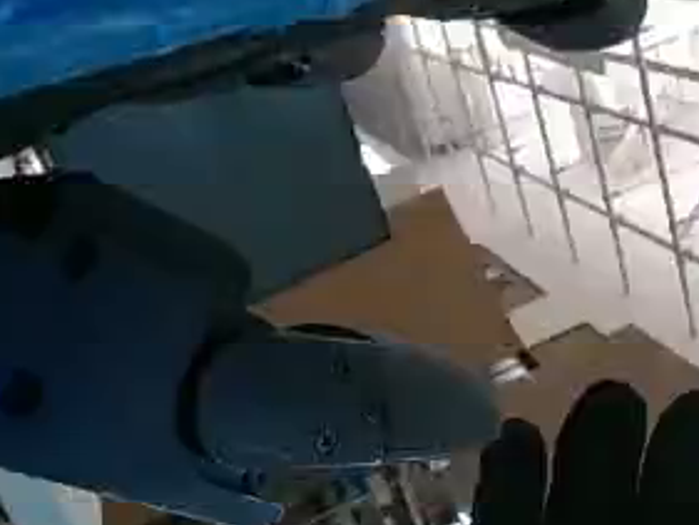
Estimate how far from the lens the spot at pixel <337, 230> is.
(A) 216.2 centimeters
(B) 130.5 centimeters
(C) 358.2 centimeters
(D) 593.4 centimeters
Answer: B
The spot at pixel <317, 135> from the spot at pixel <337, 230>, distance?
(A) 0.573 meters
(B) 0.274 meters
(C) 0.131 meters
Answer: C
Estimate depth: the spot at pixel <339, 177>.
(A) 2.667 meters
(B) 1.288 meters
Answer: B
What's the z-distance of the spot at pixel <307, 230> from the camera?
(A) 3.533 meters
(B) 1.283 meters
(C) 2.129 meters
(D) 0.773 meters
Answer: B
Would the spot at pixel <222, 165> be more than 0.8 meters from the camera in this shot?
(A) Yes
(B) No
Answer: A
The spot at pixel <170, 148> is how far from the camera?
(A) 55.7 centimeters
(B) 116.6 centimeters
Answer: B
